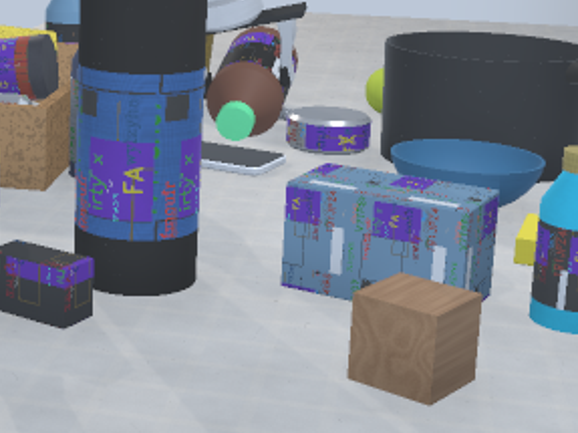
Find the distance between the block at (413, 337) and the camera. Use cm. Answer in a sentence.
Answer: I'd say 76.2 cm.
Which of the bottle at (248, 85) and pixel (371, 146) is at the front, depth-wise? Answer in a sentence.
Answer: It looks like the bottle at (248, 85) is nearer.
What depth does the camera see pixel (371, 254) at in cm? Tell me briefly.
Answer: Depth: 91.0 cm.
